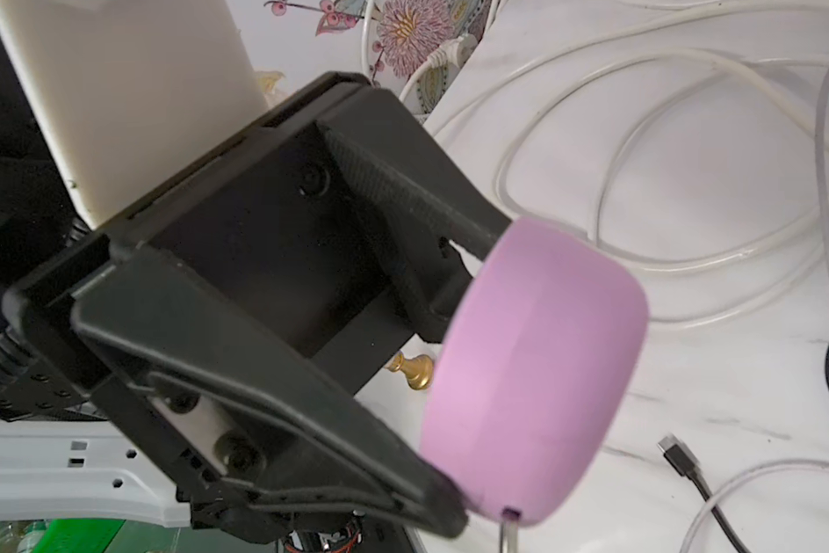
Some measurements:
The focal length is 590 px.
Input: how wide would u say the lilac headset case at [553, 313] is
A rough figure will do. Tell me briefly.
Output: I'd say 3cm.
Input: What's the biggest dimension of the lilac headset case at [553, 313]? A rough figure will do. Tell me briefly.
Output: 4cm, roughly.
